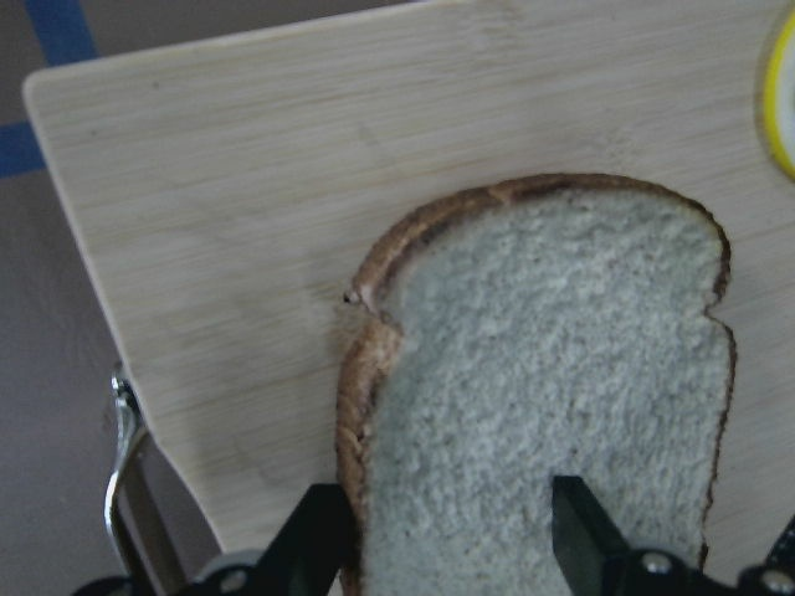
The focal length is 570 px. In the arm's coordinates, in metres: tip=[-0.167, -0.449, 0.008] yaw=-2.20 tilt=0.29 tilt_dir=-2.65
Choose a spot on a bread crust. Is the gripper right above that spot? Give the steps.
Bread crust: at (370, 356)
Going straight down, the gripper lands at: (443, 510)
Gap right in the image ≈ -0.024 m
Gap up in the image ≈ 0.053 m
Image right, in the arm's axes = (cos(yaw), sin(yaw)) = (cos(-2.20), sin(-2.20)) = (-0.589, -0.808)
Image up, in the arm's axes = (-sin(yaw), cos(yaw)) = (0.808, -0.589)
Move = gap right * image right + gap up * image up = -0.024 * (-0.589, -0.808) + 0.053 * (0.808, -0.589) = (0.057, -0.012) m
New position = tip + move = (-0.167, -0.449) + (0.057, -0.012) = (-0.110, -0.461) m
Length of the move = sqrt(0.057^2 + (-0.012)^2) = 0.058 m
Lined up (within 0.02 m)? 0.058 >= 0.02, so no
